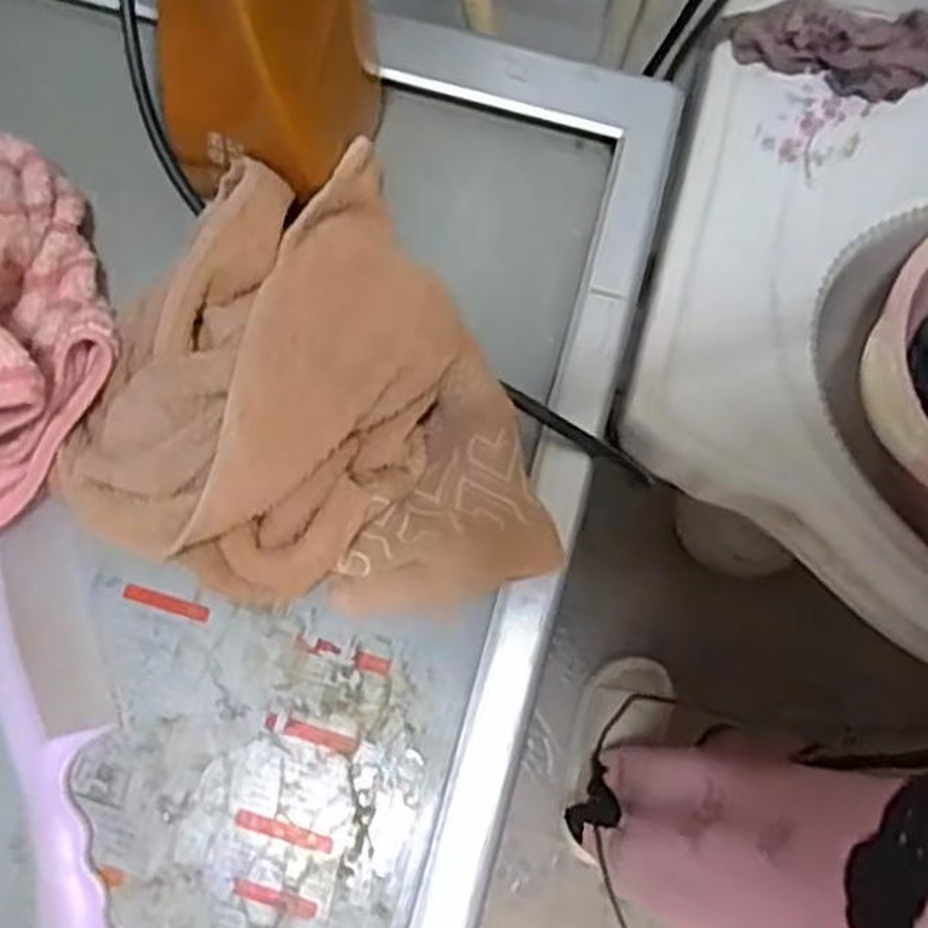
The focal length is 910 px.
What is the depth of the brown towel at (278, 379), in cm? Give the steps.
Edges: (52, 484), (532, 487)
True size ≈ 21.2 cm
Size in the image = √((532 − 52)² + (487 − 484)²) = 480 px
Distance from the camera = focal length × true size / size in the image = 910 × 21.2 / 480 = 40.2 cm
